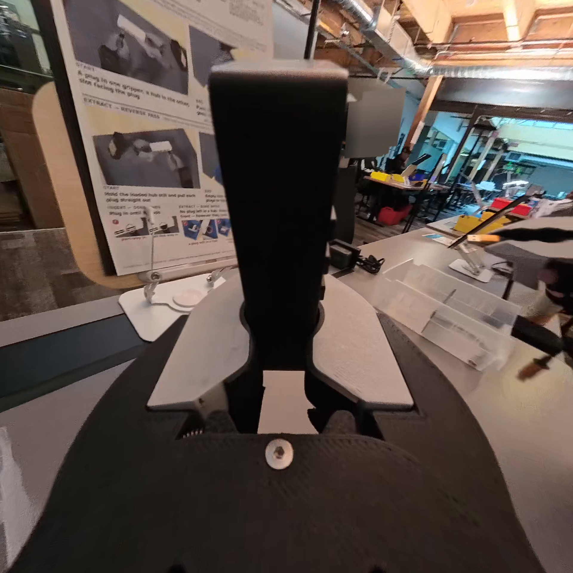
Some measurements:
estimated depth of the spot at pixel (323, 535): 4.0 centimetres.
camera range to the spot at pixel (206, 247): 39.0 centimetres.
the spot at pixel (218, 171) or the spot at pixel (216, 299) farther away: The spot at pixel (218, 171).
estimated 3D distance, the spot at pixel (216, 299) to the spot at pixel (58, 229): 284.4 centimetres.
the spot at pixel (171, 500) depth: 4.4 centimetres.
range to the spot at pixel (58, 229): 209.6 centimetres.
